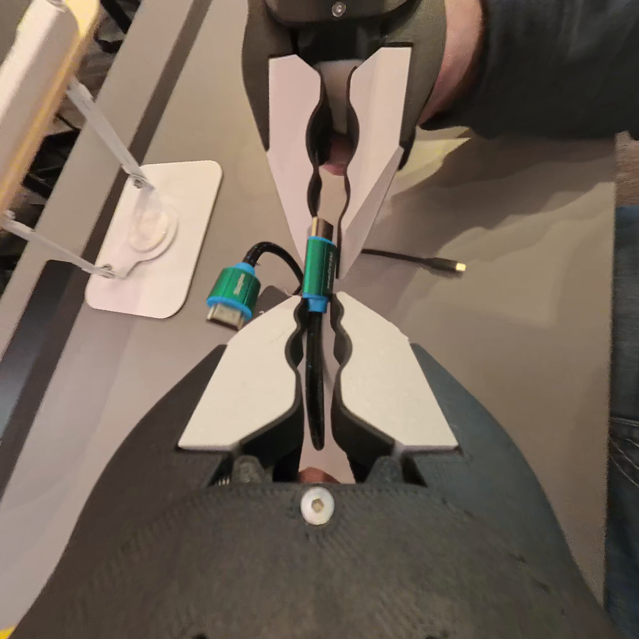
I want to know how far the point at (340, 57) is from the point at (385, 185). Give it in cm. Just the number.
7.2
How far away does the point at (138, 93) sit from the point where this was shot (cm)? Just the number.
46.3
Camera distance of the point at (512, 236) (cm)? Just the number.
24.3
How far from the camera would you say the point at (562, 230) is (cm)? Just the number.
23.3
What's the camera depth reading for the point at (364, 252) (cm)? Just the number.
27.6
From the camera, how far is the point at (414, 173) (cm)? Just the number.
28.5
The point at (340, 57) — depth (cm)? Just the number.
13.3
